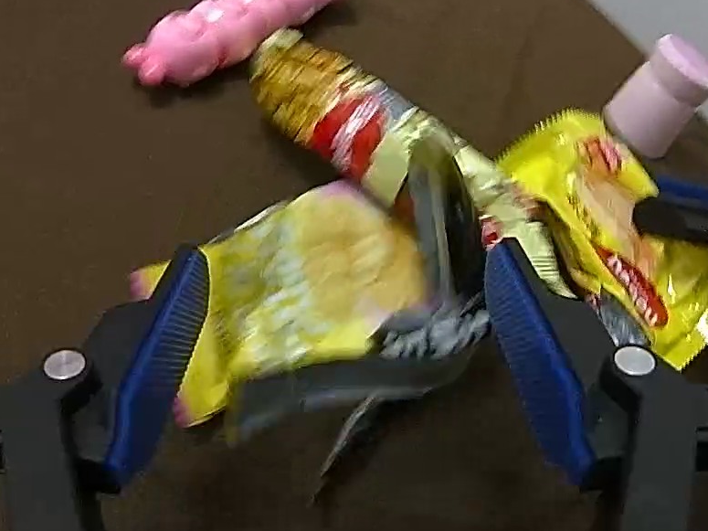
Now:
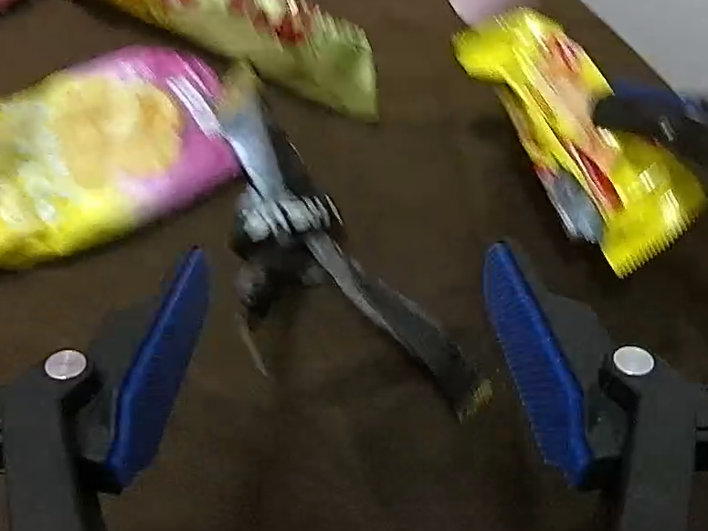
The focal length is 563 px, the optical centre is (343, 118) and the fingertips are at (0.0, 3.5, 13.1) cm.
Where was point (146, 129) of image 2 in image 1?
[393, 258]
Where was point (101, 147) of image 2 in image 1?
[350, 277]
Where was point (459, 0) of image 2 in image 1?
[620, 124]
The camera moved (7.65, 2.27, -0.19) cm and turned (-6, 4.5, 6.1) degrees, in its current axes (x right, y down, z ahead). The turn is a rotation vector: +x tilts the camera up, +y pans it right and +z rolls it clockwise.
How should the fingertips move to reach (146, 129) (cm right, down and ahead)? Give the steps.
In image 1: (393, 258)
Lens distortion: small
Without the rotation = (393, 258) rotated by (6, -4.5, -6.1) degrees = (359, 193)
Parallax in x = 359 - 146 = 213 px
Pixels from centre = 359 - 343 = 16 px
Depth = (focal length * move right - pixels from centre * move ahead) / parallax = (563 * 7.65 - 16 * (-0.19)) / 213 = (4306.95 - (-3.04)) / 213 = 4309.99 / 213 = 20.2 cm
Right of the camera ≈ -7.4 cm
Down from the camera ≈ 0.4 cm
Offset = (right, down, depth) - fingertips = (-7.4, 0.4, 20.2) - (0.0, 3.5, 13.1) = (-7.4, -3.1, 7.1) cm
Is that point where the fingertips would close? no
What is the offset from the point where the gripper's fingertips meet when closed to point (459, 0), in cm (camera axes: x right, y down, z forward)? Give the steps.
In image 1: (620, 124)
Lens distortion: too large to triangulate
Depth ≈ 34.9 cm
Right of the camera ≈ 7.4 cm
Down from the camera ≈ -7.5 cm
Offset = (right, down, depth) - fingertips = (7.4, -7.5, 34.9) - (0.0, 3.5, 13.1) = (7.4, -11.0, 21.8) cm
Is that point where the fingertips would close? no
